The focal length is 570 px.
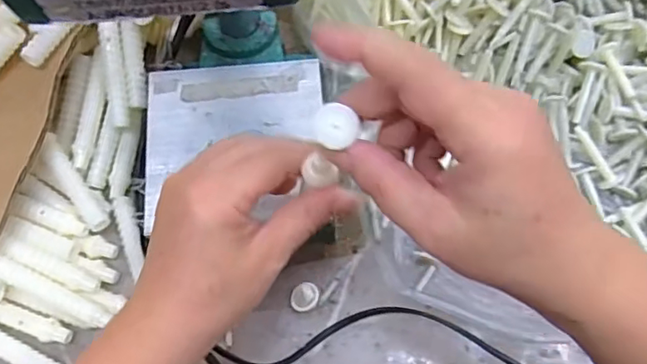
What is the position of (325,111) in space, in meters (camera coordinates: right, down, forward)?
(0.001, -0.028, 0.228)

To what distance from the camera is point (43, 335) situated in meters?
0.376

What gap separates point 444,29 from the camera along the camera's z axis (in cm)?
42.2

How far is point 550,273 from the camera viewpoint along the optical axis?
210 millimetres

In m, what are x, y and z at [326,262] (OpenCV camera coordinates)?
(0.002, 0.057, 0.405)

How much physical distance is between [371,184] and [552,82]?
262mm

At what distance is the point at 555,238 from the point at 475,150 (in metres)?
0.046

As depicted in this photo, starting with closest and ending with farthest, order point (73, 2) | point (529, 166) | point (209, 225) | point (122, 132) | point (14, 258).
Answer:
point (73, 2)
point (529, 166)
point (209, 225)
point (14, 258)
point (122, 132)

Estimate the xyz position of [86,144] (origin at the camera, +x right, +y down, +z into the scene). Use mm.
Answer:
(-172, -27, 415)

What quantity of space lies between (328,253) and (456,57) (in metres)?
0.177

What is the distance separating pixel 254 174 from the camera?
259 mm

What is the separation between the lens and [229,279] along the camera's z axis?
25.5cm

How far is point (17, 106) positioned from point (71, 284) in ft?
0.418

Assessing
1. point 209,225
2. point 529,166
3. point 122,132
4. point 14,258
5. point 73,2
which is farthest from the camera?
point 122,132

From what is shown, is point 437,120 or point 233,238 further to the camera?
point 233,238

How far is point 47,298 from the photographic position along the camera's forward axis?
0.379 meters

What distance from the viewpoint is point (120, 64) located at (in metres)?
0.416

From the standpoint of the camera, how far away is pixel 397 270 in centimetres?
40.1

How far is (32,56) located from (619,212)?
0.415m

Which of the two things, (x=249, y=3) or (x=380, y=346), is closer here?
(x=249, y=3)

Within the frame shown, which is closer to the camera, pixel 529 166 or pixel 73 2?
pixel 73 2

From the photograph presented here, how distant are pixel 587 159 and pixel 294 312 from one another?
0.773 feet

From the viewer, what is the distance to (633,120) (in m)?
0.400
